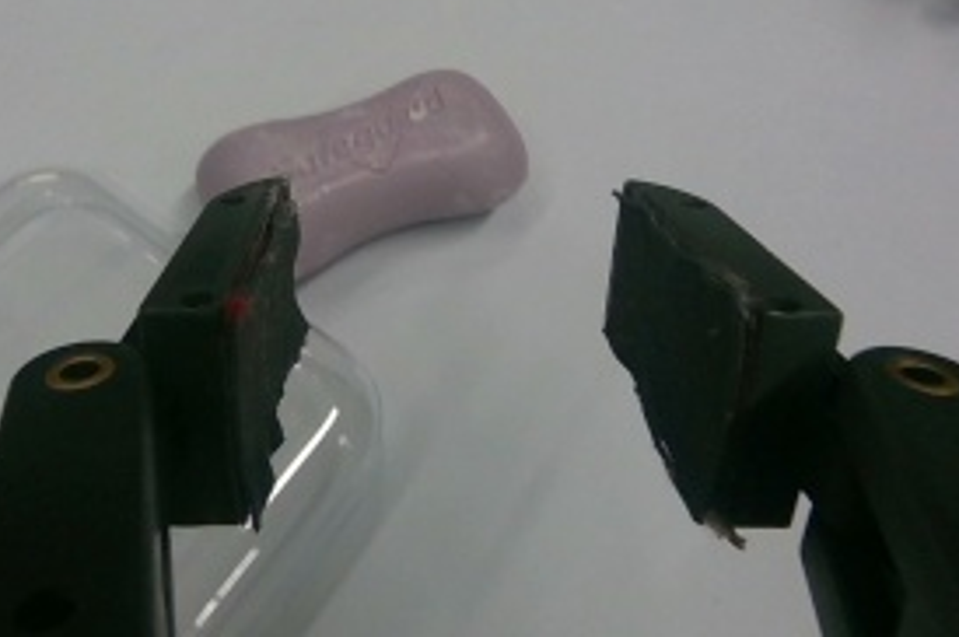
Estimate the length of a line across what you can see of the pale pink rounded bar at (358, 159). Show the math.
True span ≈ 3.8 cm
Endpoints: (340, 108), (385, 233)
Span in the image = √((385 - 340)² + (233 - 108)²) = 133 px
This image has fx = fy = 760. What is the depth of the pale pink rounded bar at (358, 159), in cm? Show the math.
Depth = focal length × true span / span in the image = 760 × 3.8 / 133 = 21.7 cm
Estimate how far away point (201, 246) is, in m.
0.090
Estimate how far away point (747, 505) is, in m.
0.078
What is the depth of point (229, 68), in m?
0.271
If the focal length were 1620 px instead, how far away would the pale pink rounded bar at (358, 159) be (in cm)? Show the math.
Depth = focal length × true span / span in the image = 1620 × 3.8 / 133 = 46.3 cm
